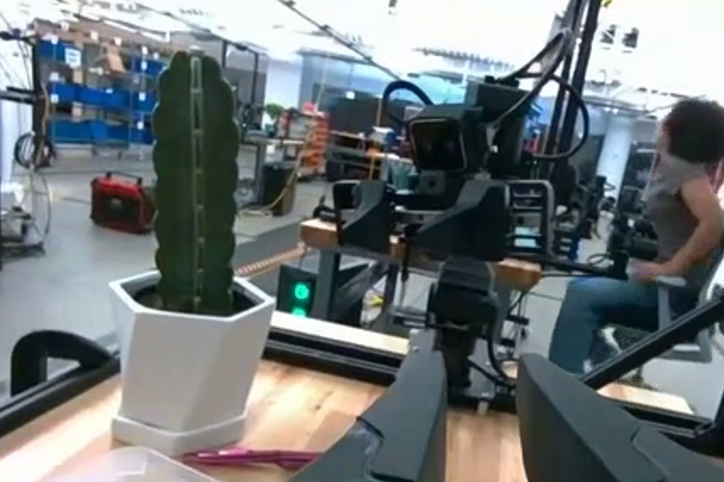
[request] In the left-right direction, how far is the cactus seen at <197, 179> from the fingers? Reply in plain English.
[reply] The left/right gap between the gripper fingers and the cactus seen at <197, 179> measures 22.8 cm to the left.
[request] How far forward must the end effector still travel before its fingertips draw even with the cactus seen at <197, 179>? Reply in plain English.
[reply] The cactus seen at <197, 179> lies ahead of the gripper tips, along the gripper axis, by 38.3 cm.
